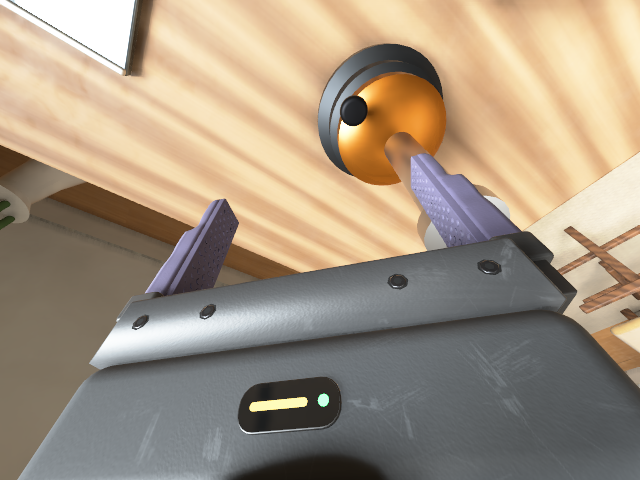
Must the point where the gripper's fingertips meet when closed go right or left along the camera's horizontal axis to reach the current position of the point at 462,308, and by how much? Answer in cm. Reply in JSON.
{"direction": "right", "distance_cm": 3.1}

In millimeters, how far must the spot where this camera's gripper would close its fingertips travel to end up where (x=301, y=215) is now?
254

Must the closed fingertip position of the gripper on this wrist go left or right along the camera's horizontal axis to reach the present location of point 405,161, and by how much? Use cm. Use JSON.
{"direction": "right", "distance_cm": 6.7}

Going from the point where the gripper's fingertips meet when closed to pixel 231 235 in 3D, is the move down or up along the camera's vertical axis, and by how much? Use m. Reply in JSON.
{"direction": "down", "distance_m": 0.026}

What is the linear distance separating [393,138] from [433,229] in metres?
0.123

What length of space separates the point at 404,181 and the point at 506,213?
73mm

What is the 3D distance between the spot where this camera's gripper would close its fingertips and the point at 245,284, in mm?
91

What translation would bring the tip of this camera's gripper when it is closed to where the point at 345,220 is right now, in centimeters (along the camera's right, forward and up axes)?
(4.4, 26.1, 0.4)

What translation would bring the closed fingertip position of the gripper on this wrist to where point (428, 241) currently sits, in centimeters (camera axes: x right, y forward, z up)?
(6.2, -1.3, -3.0)

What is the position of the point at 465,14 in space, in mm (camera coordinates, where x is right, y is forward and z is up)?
(148, 251, 230)

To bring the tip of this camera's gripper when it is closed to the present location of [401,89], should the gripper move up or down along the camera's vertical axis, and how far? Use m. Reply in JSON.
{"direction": "up", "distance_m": 0.107}

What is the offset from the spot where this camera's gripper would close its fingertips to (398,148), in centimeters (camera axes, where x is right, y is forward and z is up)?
(6.7, 5.5, 4.7)

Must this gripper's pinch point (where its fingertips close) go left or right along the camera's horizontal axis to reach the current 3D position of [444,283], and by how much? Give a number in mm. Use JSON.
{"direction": "right", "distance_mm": 30}

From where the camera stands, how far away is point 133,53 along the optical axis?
0.259m

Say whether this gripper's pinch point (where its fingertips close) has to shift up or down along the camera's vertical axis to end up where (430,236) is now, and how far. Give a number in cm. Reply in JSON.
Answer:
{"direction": "down", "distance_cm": 2.7}

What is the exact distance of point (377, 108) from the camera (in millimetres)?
230

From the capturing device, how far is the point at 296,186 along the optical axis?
1.209 ft

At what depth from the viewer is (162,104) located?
294 millimetres

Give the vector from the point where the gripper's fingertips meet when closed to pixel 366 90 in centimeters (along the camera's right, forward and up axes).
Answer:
(4.4, 7.7, 10.9)
